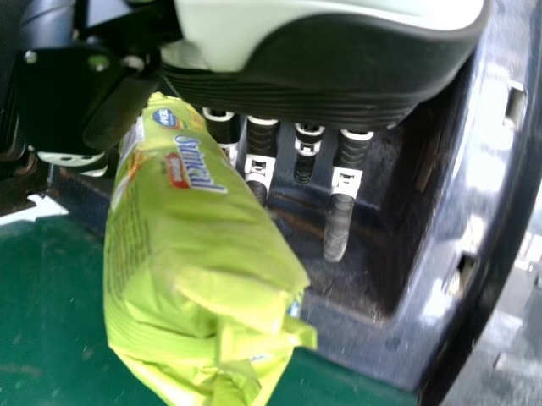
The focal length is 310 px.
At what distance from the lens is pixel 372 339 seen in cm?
16.6

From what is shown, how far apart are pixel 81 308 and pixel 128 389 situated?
71 mm

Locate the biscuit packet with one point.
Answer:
(195, 238)

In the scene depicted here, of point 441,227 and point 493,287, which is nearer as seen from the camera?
point 493,287

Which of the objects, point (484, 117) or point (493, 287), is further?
point (484, 117)

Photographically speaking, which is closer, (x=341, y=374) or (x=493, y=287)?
(x=493, y=287)

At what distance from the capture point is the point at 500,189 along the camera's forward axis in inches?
5.51

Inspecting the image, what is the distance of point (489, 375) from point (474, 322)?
0.096 ft

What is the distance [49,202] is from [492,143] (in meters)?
0.37

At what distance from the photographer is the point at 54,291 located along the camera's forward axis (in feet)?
0.54

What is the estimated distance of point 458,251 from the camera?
149 millimetres

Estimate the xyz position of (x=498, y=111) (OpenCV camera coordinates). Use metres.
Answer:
(0.117, -0.039, 0.141)

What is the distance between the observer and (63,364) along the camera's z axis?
114 mm

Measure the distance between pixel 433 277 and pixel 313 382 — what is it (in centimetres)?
9.7

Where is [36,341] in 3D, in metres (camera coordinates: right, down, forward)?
(-0.131, 0.085, 0.118)

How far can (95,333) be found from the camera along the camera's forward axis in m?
0.14

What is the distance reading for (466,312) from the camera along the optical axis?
138 mm

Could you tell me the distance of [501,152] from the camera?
0.463 ft
